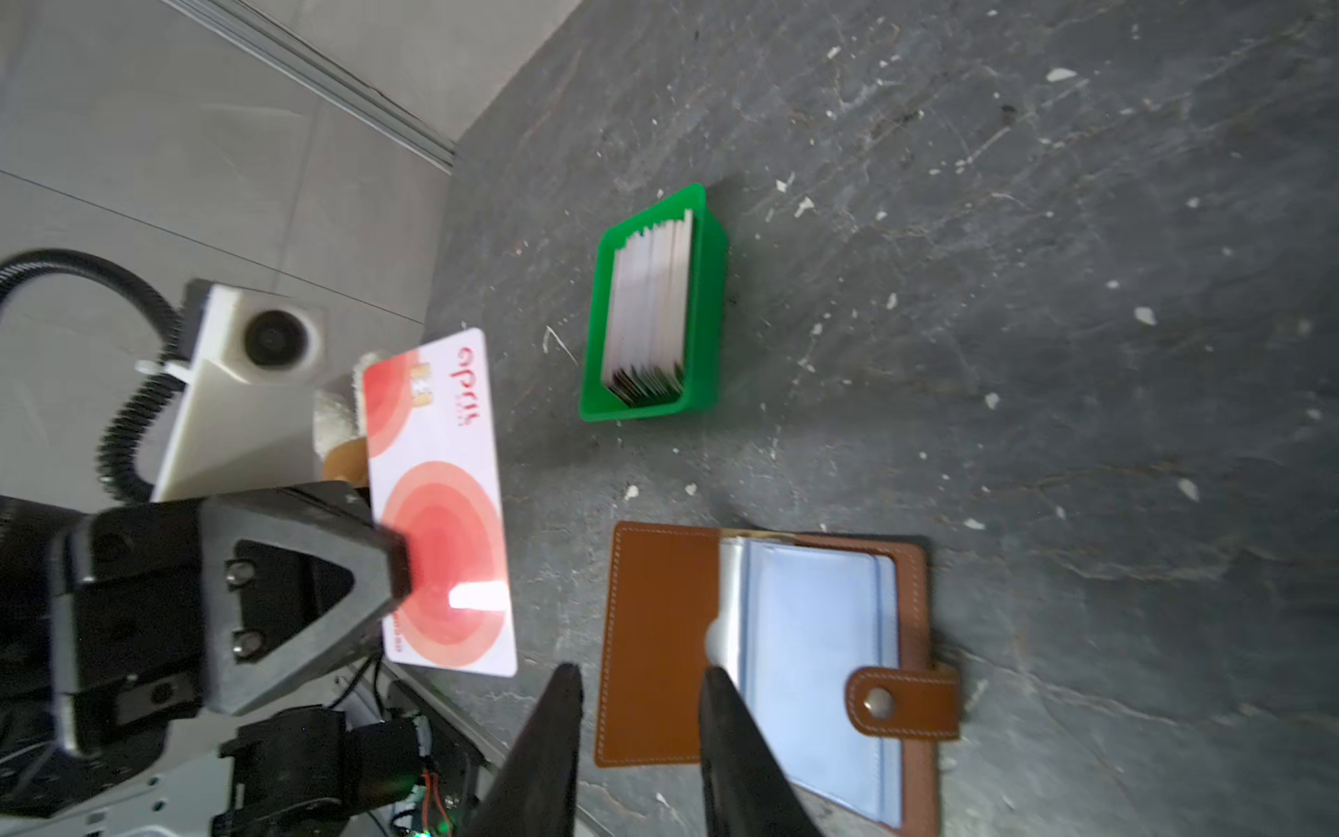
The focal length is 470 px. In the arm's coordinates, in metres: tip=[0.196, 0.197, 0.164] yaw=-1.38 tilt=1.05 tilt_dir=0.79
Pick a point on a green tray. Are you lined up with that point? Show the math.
Green tray: at (715, 303)
Spot straight below the gripper: (883, 637)
Gap right in the picture ≈ -0.064 m
Gap up in the picture ≈ 0.172 m
Picture right, in the arm's axes = (cos(yaw), sin(yaw)) = (cos(-1.38), sin(-1.38)) = (0.190, -0.982)
Picture up, in the arm's axes = (-sin(yaw), cos(yaw)) = (0.982, 0.190)
Move = gap right × picture right + gap up × picture up = -0.064 × (0.190, -0.982) + 0.172 × (0.982, 0.190) = (0.157, 0.096) m
Goal = tip + move = (0.196, 0.197) + (0.157, 0.096) = (0.353, 0.293) m
Distance to move = √(0.157² + 0.096²) = 0.184 m
Lined up (within 0.02 m)? 0.184 ≥ 0.02, so no
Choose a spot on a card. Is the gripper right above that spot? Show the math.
Card: at (448, 520)
Spot straight below the gripper: (883, 637)
Gap right in the picture ≈ -0.054 m
Gap up in the picture ≈ 0.035 m
Picture right, in the arm's axes = (cos(yaw), sin(yaw)) = (cos(-1.38), sin(-1.38)) = (0.190, -0.982)
Picture up, in the arm's axes = (-sin(yaw), cos(yaw)) = (0.982, 0.190)
Move = gap right × picture right + gap up × picture up = -0.054 × (0.190, -0.982) + 0.035 × (0.982, 0.190) = (0.024, 0.060) m
Goal = tip + move = (0.196, 0.197) + (0.024, 0.060) = (0.220, 0.257) m
Distance to move = √(0.024² + 0.060²) = 0.065 m
Lined up (within 0.02 m)? 0.065 ≥ 0.02, so no
